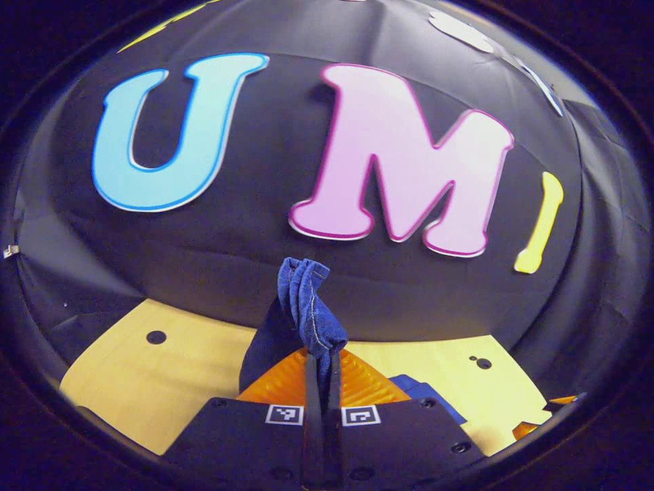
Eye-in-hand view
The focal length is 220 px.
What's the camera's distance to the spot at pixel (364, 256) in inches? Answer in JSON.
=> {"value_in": 13.1}
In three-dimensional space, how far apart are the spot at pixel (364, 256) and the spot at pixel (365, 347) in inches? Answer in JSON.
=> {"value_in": 10.5}
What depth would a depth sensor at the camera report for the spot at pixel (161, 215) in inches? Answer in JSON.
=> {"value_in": 11.3}
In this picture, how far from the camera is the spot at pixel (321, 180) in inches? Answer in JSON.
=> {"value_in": 10.6}
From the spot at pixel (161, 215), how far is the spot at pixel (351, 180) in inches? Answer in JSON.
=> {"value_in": 12.3}
